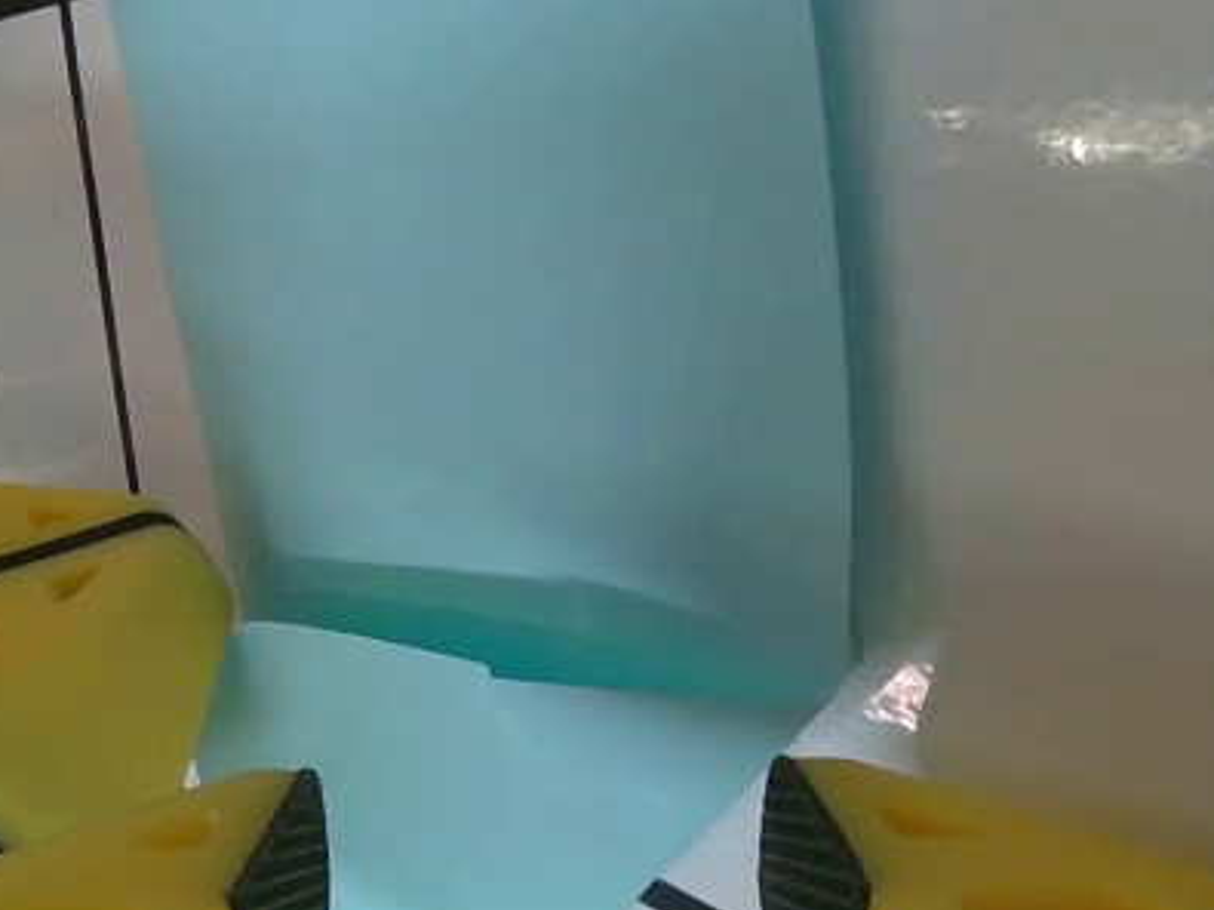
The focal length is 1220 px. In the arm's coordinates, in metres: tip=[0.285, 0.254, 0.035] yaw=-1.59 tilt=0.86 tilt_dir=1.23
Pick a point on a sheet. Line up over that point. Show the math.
Sheet: at (490, 152)
Going straight down, the gripper lands at: (737, 722)
Gap right in the image ≈ -0.030 m
Gap up in the image ≈ 0.049 m
Image right, in the arm's axes = (cos(yaw), sin(yaw)) = (cos(-1.59), sin(-1.59)) = (-0.019, -1.000)
Image up, in the arm's axes = (-sin(yaw), cos(yaw)) = (1.000, -0.019)
Move = gap right * image right + gap up * image up = -0.030 * (-0.019, -1.000) + 0.049 * (1.000, -0.019) = (0.050, 0.029) m
Target = tip + move = (0.285, 0.254) + (0.050, 0.029) = (0.335, 0.283) m
Distance to move = sqrt(0.050^2 + 0.029^2) = 0.058 m
Lined up to begin with (within 0.02 m)? 0.058 >= 0.02, so no
